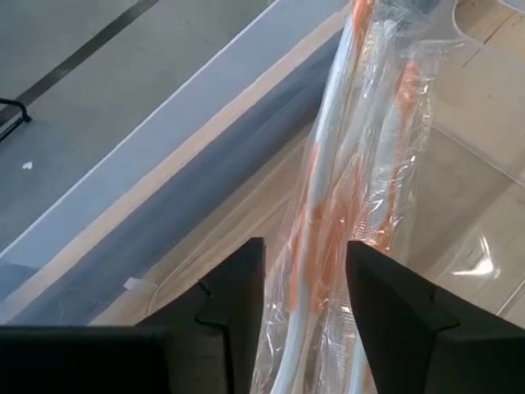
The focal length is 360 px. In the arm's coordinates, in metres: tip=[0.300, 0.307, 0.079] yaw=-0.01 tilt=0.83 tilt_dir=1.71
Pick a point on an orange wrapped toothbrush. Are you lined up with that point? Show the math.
Orange wrapped toothbrush: at (345, 164)
Where the gripper would land, going straight down: (311, 272)
Error right in the picture ≈ 0.015 m
Error up in the picture ≈ 0.037 m
Picture right, in the arm's axes = (cos(yaw), sin(yaw)) = (cos(-0.01), sin(-0.01)) = (1.000, -0.010)
Picture up, in the arm's axes = (-sin(yaw), cos(yaw)) = (0.010, 1.000)
Move = error right · picture right + error up · picture up = 0.015 · (1.000, -0.010) + 0.037 · (0.010, 1.000) = (0.015, 0.037) m
Target = tip + move = (0.300, 0.307) + (0.015, 0.037) = (0.315, 0.344) m
Distance to move = √(0.015² + 0.037²) = 0.040 m
Lined up (within 0.02 m)? 0.040 ≥ 0.02, so no
